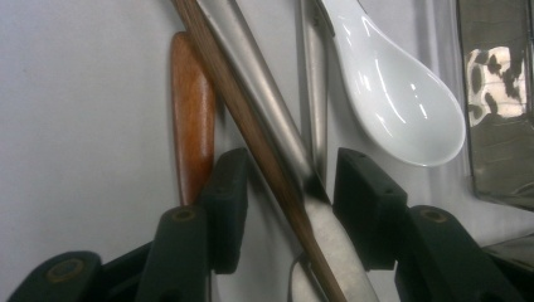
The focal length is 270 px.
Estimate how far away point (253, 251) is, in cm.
11.5
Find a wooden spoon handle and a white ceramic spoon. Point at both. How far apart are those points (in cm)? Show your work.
Wooden spoon handle: at (193, 93), depth ≈ 9.8 cm
White ceramic spoon: at (404, 103), depth ≈ 11.6 cm
Difference in the image plane ≈ 8.5 cm
Depth difference = 11.6 - 9.8 = 1.8 cm
Straight-line distance = √(difference in the image plane² + depth difference²) = √(8.5² + 1.8²) = 8.7 cm
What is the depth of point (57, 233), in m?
0.097
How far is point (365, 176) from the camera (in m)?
0.077
